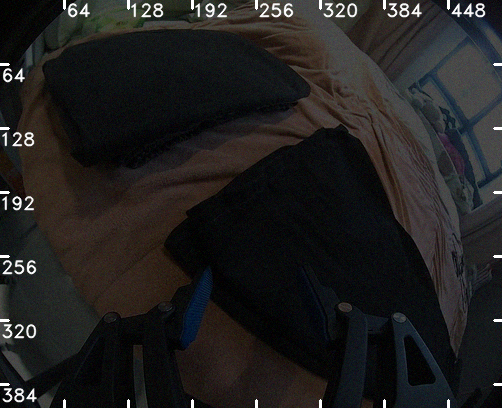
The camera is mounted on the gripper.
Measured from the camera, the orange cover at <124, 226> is 0.107 meters away.
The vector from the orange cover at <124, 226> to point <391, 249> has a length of 0.298 meters.
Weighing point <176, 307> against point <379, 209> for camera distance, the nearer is point <176, 307>.
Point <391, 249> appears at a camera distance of 0.214 meters.
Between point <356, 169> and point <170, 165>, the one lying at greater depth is point <356, 169>.
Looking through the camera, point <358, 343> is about 0.047 meters away.
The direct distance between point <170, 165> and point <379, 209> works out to 0.264 meters.
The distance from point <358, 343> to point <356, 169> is 0.228 meters.
